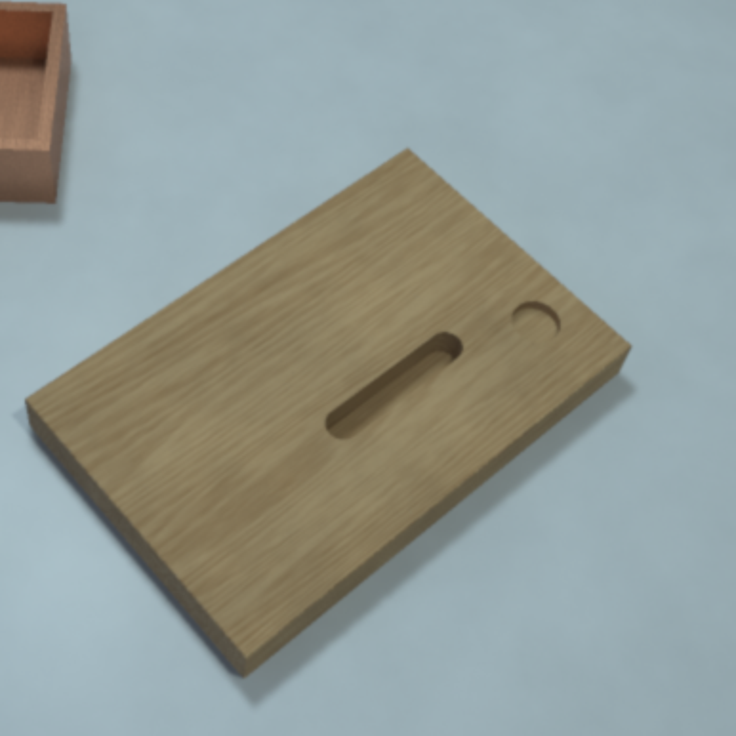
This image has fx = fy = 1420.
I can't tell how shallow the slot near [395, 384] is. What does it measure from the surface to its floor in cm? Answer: approx. 1.6 cm
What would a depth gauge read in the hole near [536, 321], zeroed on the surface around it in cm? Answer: approx. 0.6 cm
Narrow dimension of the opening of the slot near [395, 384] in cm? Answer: approx. 1.5 cm
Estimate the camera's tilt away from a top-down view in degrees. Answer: approx. 32°
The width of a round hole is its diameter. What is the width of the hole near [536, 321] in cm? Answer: approx. 2.2 cm
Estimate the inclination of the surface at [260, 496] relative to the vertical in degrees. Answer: approx. 90°
